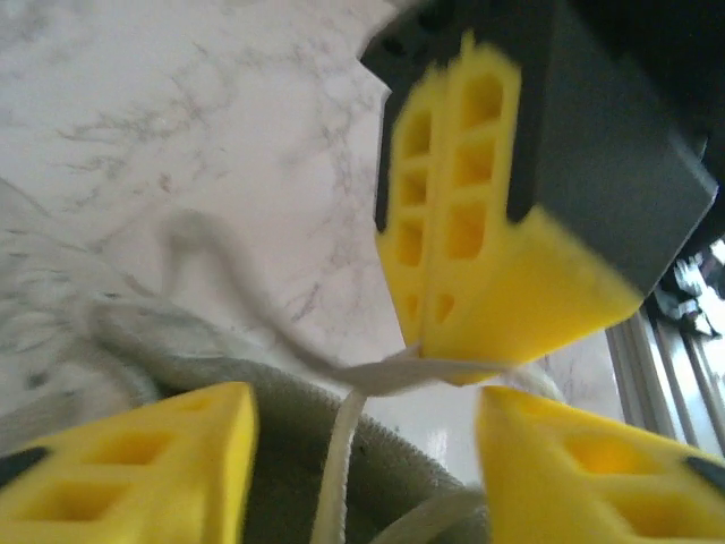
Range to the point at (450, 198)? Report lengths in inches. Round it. 3
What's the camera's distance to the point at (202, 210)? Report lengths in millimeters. 253
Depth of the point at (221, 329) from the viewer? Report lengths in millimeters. 215
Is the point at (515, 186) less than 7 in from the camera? yes
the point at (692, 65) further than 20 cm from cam no
